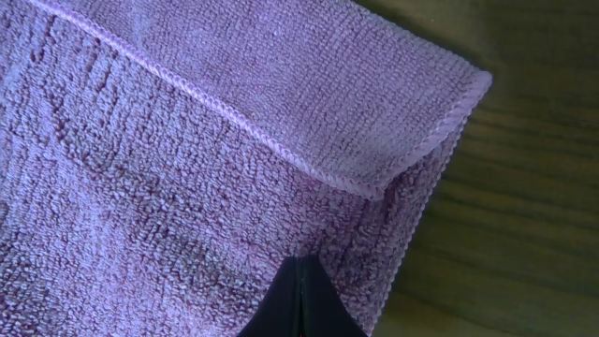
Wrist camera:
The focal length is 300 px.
* **point (299, 281) distance from lens (cm):** 7.6
* **front-most of point (577, 152), point (131, 61):** point (577, 152)
* **estimated depth of point (186, 141) (cm):** 11.0
* **lens-to-point (502, 13) distance (cm):** 9.5
* **depth of point (237, 278) (cm):** 10.5
* **depth reading for point (196, 307) (cm):** 10.5
